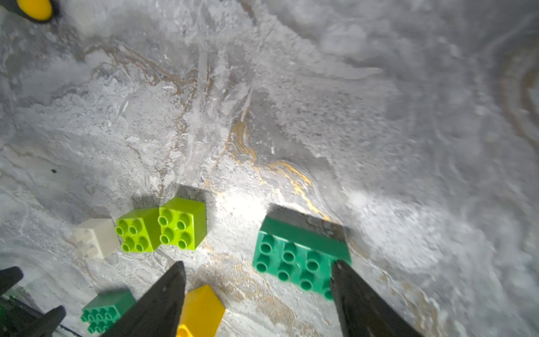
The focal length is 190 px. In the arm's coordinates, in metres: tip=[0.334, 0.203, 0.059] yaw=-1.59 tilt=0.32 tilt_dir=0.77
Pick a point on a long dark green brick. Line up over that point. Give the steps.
Long dark green brick: at (297, 257)
Where the gripper would land: (275, 227)
Error right in the image: about 0.016 m
Error up in the image: about -0.016 m
Image right, in the arm's axes = (cos(yaw), sin(yaw)) = (cos(-1.59), sin(-1.59)) = (-0.019, -1.000)
Image up, in the arm's axes = (-sin(yaw), cos(yaw)) = (1.000, -0.019)
Move = error right * image right + error up * image up = 0.016 * (-0.019, -1.000) + (-0.016) * (1.000, -0.019) = (-0.016, -0.016) m
New position = tip + move = (0.334, 0.203) + (-0.016, -0.016) = (0.318, 0.187) m
Length of the move = sqrt((-0.016)^2 + (-0.016)^2) = 0.023 m
Lined up already (within 0.02 m)? 0.023 >= 0.02, so no
